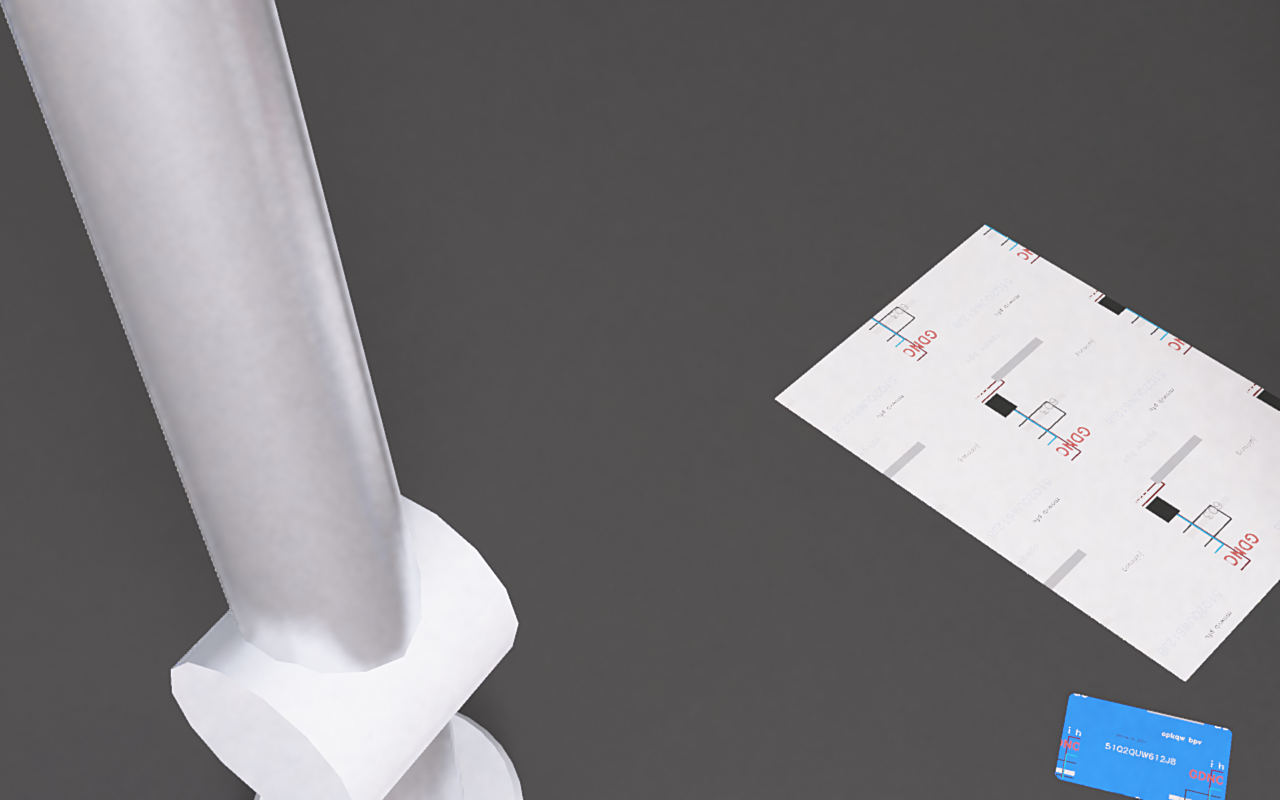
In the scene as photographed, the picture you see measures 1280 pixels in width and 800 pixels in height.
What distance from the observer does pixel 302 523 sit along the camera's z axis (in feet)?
2.42

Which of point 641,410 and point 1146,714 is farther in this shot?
point 641,410

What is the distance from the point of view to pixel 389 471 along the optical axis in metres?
0.78

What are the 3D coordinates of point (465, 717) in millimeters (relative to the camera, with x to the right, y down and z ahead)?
(-91, 165, 1011)

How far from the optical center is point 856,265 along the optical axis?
1267 millimetres

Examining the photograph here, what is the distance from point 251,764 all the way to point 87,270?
52.5cm

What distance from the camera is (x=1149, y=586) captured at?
1.09 meters

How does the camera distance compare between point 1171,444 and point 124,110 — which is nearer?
point 124,110

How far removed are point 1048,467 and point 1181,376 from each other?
0.12 m

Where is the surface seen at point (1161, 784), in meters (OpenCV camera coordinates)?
(0.271, 0.200, 1.011)

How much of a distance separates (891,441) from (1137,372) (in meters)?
0.17

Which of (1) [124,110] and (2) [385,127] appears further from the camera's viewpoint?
(2) [385,127]

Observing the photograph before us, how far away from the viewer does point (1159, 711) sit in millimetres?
1041

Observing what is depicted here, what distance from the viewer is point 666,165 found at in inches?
52.53

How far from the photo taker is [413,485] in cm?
115.4

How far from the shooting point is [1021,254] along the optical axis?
127.0 cm

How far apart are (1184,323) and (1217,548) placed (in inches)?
6.97
